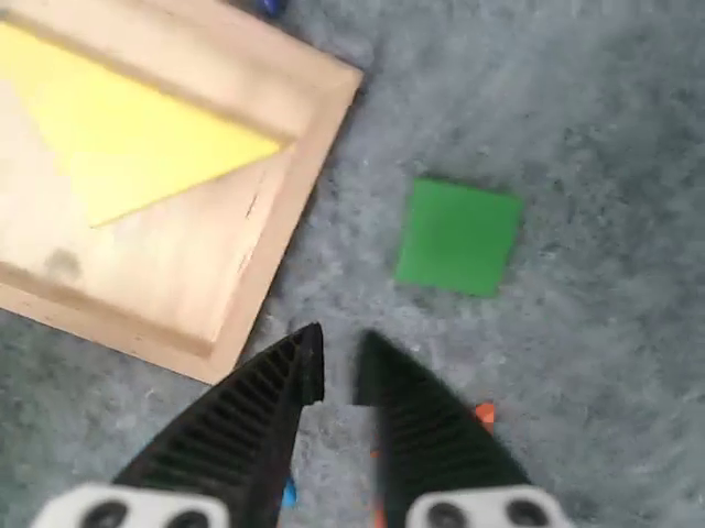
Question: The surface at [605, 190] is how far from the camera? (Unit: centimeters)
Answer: About 17.3cm

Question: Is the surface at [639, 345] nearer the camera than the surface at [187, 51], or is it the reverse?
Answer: The surface at [187, 51]

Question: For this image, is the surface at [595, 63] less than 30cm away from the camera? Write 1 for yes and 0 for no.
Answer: 1

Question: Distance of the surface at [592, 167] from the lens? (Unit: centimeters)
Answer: About 17.0cm

